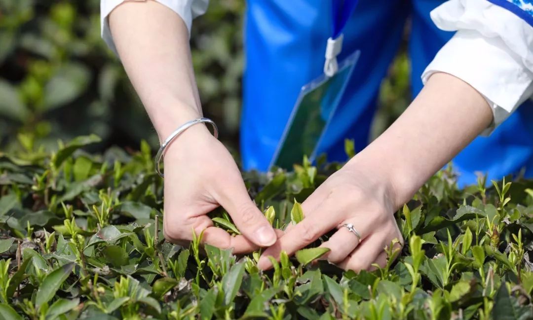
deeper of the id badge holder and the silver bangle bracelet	the id badge holder
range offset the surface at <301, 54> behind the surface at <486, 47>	255 millimetres
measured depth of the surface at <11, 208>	846 millimetres
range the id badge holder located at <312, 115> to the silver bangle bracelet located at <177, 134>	264 millimetres
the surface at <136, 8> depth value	803 millimetres
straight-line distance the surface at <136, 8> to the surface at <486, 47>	294 millimetres
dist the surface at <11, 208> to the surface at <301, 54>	348 millimetres
